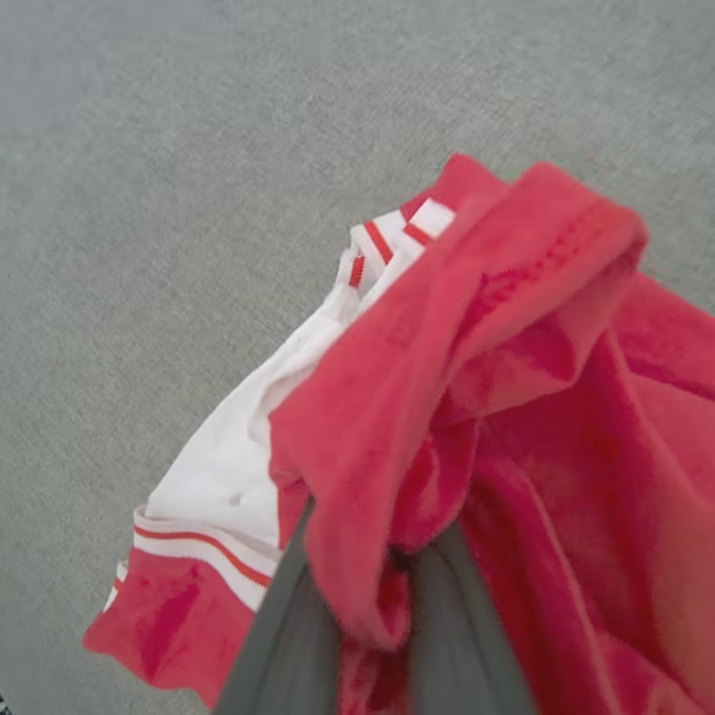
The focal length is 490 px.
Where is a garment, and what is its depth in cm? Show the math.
Location: (195, 572)
Edges: (140, 676), (363, 223)
Size in the image = sqrt((363 - 140)^2 + (676 - 223)^2) = 505 px
True size ≈ 16.1 cm
Distance from the camera = focal length * true size / size in the image = 490 * 16.1 / 505 = 15.6 cm
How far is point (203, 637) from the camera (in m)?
0.151
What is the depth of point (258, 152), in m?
0.202
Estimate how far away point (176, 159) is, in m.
0.215
